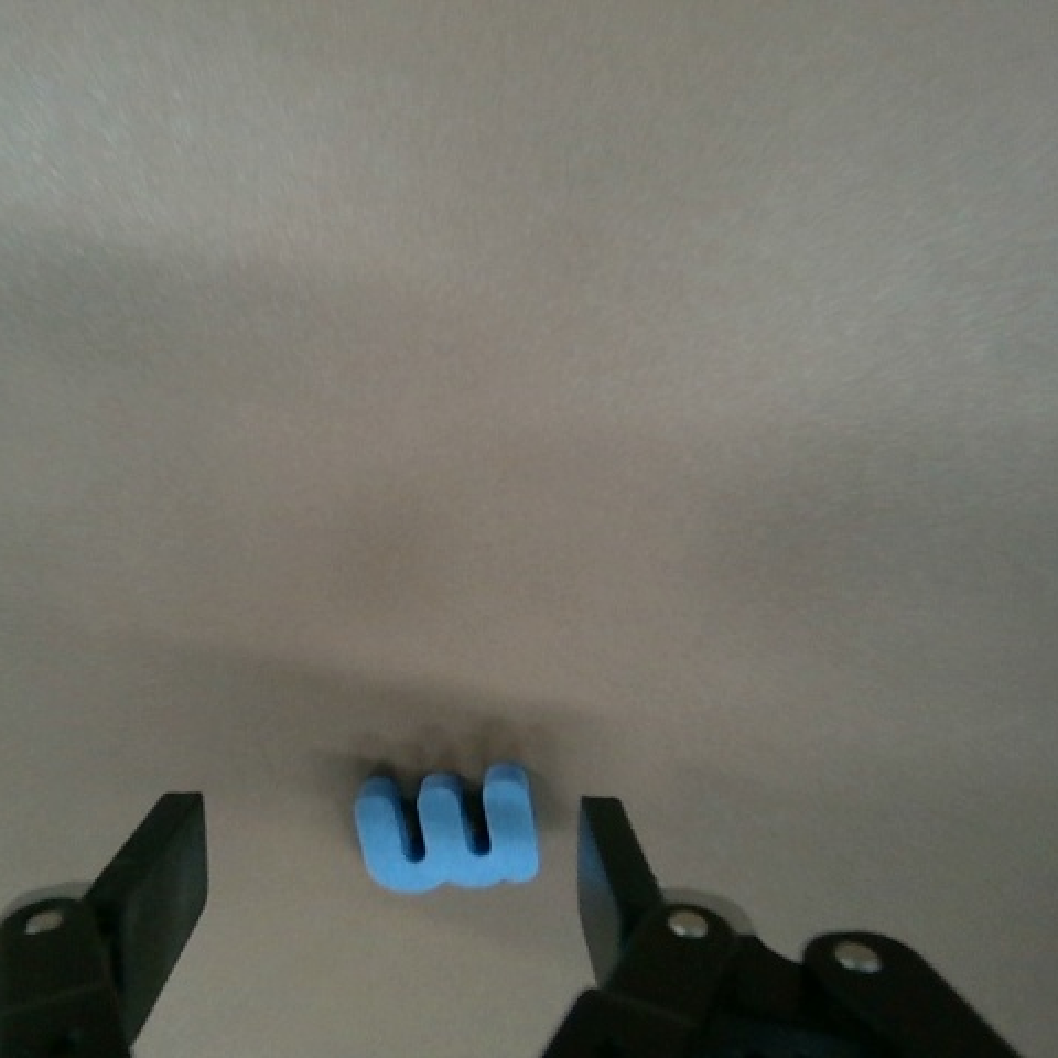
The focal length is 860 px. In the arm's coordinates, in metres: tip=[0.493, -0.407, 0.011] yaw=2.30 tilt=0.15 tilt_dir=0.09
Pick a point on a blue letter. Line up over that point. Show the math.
Blue letter: pixel (444, 829)
Going straight down, the gripper lands at: (394, 842)
Gap right in the image ≈ 0.010 m
Gap up in the image ≈ 0.003 m
Image right, in the arm's axes = (cos(yaw), sin(yaw)) = (cos(2.30), sin(2.30)) = (-0.666, 0.746)
Image up, in the arm's axes = (-sin(yaw), cos(yaw)) = (-0.746, -0.666)
Move = gap right · image right + gap up · image up = 0.010 · (-0.666, 0.746) + 0.003 · (-0.746, -0.666) = (-0.009, 0.005) m
Target = tip + move = (0.493, -0.407) + (-0.009, 0.005) = (0.484, -0.402) m
Length of the move = √((-0.009)² + 0.005²) = 0.010 m
Lined up before the move (within 0.02 m)? 0.010 < 0.02, so yes
